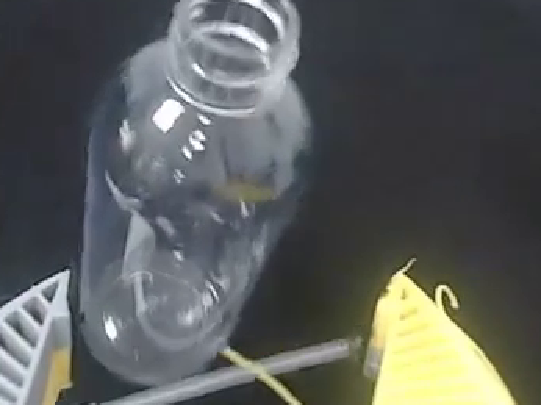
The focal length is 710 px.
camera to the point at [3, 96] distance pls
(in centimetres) Close to 26.2 cm.
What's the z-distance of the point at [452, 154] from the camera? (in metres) It's 0.288 m away.
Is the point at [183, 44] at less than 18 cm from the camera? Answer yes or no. yes
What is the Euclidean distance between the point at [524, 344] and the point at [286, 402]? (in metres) Approximately 0.082 m.
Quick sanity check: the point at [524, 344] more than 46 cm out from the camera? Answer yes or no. no
